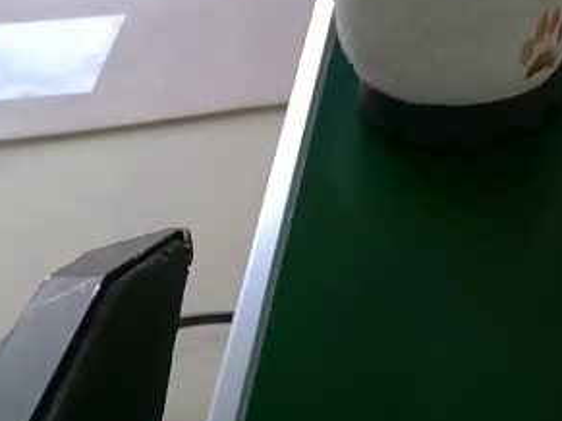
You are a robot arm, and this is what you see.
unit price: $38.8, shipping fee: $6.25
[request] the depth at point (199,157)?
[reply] Point (199,157) sits about 27.1 cm away.
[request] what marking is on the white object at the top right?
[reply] a brown paw print
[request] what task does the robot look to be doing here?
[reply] It may be getting ready to pick something up, but the task isn't clear from this one frame.
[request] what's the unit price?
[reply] $38.8
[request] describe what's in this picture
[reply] A dark green surface with a silver metal edge has a white rounded object with a paw print on it, with a dark gripper finger at lower left and a pale wall and ceiling behind.
